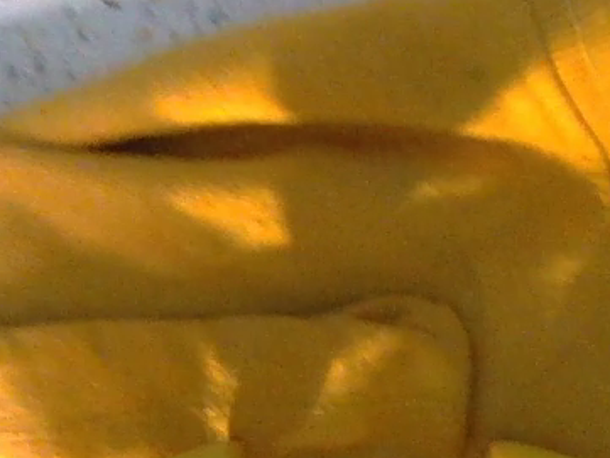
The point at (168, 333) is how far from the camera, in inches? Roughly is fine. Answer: 4 in
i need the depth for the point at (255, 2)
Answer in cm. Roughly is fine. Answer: 10 cm
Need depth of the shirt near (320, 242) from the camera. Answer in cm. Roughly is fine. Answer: 9 cm
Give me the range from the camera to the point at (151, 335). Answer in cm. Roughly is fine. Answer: 10 cm
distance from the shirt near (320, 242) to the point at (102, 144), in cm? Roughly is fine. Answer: 3 cm
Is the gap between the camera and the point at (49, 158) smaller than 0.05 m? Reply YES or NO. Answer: NO
